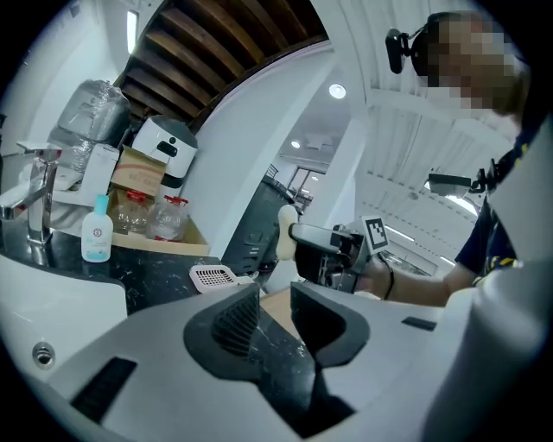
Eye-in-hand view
Measured in 3D, the distance from the soap at x=284, y=233 to the spot at pixel x=254, y=267 is 1.19 m.
The soap at x=284, y=233 sits 0.19 m from the camera.
A string stretched from the spot at pixel x=263, y=223 to the spot at pixel x=374, y=134 would measure 2.17 m.
The direct distance between the spot at pixel x=317, y=194 and the spot at pixel x=162, y=233 works out to 1.37 m.
